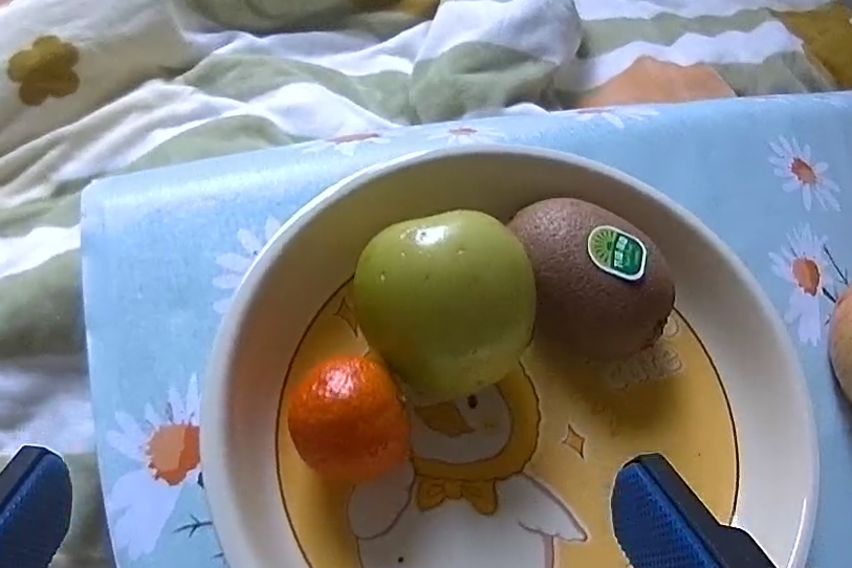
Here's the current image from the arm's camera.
Which of these is tinier in real life, the small mandarin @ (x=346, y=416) or the green apple?

small mandarin

The green apple remains still. In the picture, must the small mandarin travel down or up to get to it?

up

Horizontal direction for moving the kiwi to the green apple? (left/right)

left

hey, in this photo is the small mandarin on the left or right side of the kiwi?

left

